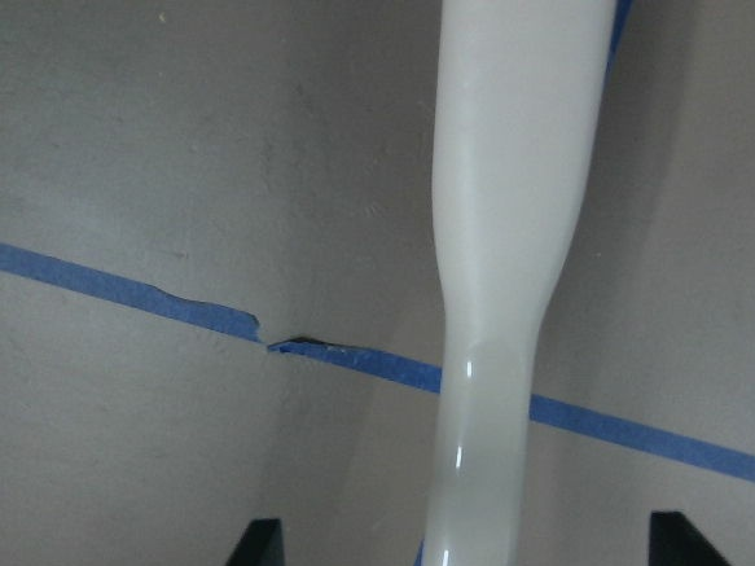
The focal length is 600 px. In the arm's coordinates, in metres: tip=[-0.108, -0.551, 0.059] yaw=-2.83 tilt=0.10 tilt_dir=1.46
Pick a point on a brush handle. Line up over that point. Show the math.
Brush handle: at (522, 64)
Where the gripper would land: (461, 529)
Error right in the image: about 0.015 m
Error up in the image: about 0.117 m
Image right, in the arm's axes = (cos(yaw), sin(yaw)) = (cos(-2.83), sin(-2.83)) = (-0.952, -0.307)
Image up, in the arm's axes = (-sin(yaw), cos(yaw)) = (0.307, -0.952)
Move = error right * image right + error up * image up = 0.015 * (-0.952, -0.307) + 0.117 * (0.307, -0.952) = (0.022, -0.116) m
Target = tip + move = (-0.108, -0.551) + (0.022, -0.116) = (-0.086, -0.667) m
Length of the move = sqrt(0.022^2 + (-0.116)^2) = 0.118 m
Lined up before moving (within 0.02 m)? 0.118 >= 0.02, so no
